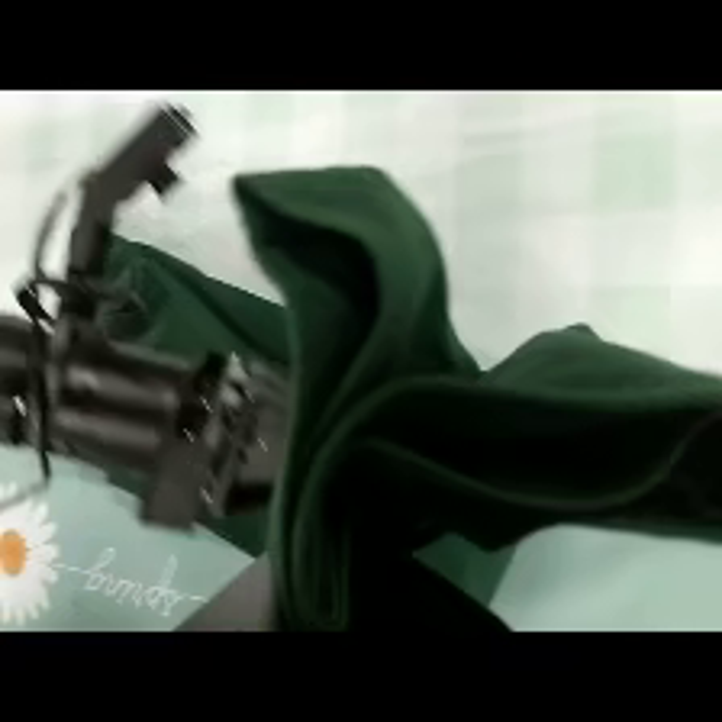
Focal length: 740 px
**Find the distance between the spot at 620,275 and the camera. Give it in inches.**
15.7 inches

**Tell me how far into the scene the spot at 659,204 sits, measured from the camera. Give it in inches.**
15.3 inches

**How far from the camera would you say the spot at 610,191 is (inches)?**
15.8 inches

